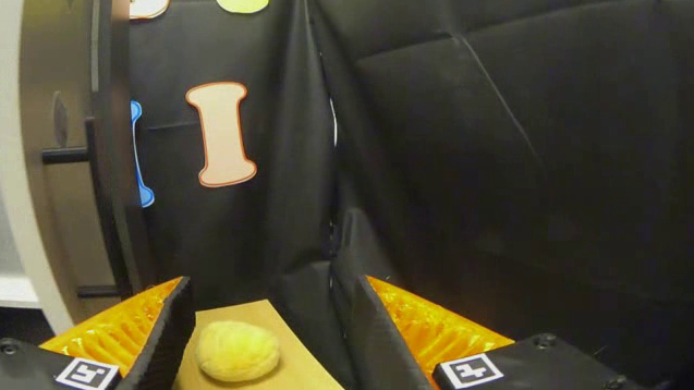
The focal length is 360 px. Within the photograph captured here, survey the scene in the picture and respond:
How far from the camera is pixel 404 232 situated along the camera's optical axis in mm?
797

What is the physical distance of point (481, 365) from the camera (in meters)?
0.078

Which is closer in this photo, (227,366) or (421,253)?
(227,366)

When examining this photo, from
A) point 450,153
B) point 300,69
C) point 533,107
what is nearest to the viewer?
point 533,107

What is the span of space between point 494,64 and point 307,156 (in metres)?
0.629

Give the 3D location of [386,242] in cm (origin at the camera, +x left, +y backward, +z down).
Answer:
(-10.6, -91.6, 14.3)

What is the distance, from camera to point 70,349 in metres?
0.071

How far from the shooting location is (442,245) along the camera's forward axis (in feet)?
2.177

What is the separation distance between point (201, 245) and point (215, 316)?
8.89 inches

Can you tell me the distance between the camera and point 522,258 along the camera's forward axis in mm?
482

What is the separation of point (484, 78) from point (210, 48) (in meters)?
0.675

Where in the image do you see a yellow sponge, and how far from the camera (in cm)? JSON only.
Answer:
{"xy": [238, 351], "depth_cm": 58.8}

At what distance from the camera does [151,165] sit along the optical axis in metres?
0.751

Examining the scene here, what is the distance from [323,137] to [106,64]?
71.9 cm

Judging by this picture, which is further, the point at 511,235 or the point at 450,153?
the point at 450,153

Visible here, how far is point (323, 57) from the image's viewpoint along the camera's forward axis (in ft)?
2.907

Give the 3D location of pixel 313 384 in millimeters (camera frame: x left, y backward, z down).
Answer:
(43, -630, 448)

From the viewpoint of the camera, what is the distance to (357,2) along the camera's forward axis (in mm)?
648
